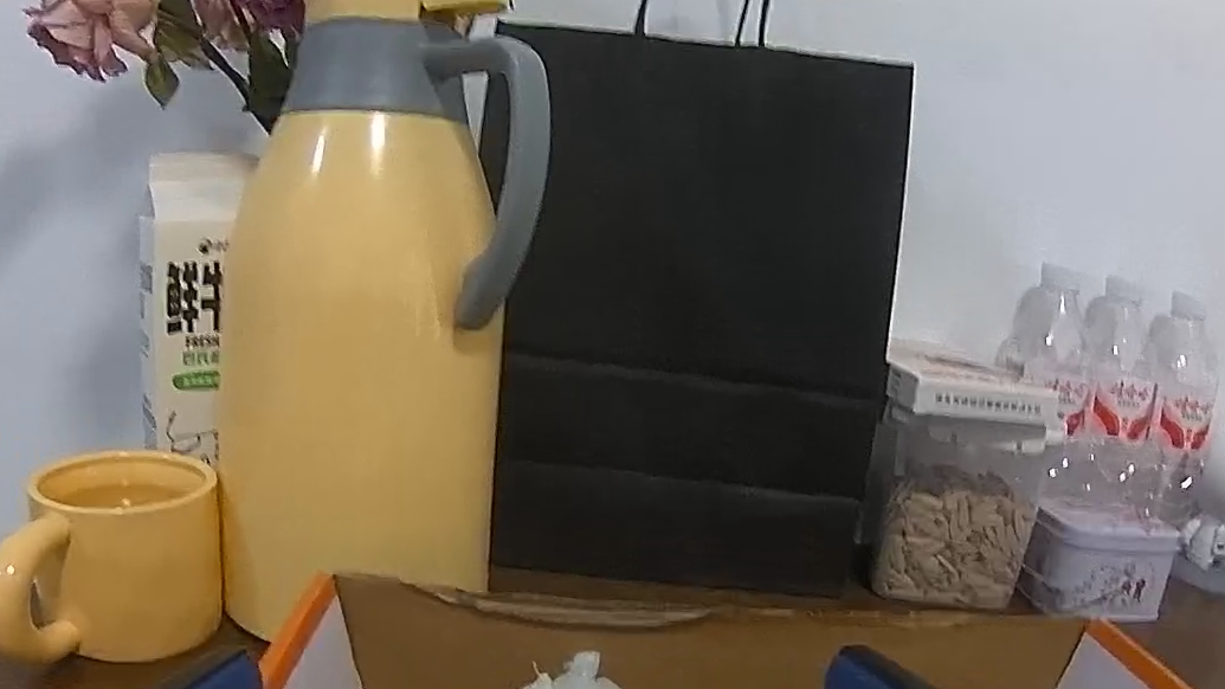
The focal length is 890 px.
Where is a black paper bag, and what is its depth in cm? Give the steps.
Location: (694, 321)
Edge pixels: (671, 585), (712, 43)
Size in the image = sqrt((712 - 671)^2 + (585 - 43)^2) = 544 px
True size ≈ 32.7 cm
Depth = focal length * true size / size in the image = 890 * 32.7 / 544 = 53.5 cm
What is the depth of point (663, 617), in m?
0.329
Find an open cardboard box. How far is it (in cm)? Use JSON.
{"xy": [706, 617], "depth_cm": 33.0}
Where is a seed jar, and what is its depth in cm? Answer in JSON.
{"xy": [954, 522], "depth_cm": 50.0}
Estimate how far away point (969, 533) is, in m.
0.501
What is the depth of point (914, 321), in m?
0.605
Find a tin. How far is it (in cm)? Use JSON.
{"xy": [1102, 570], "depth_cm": 49.1}
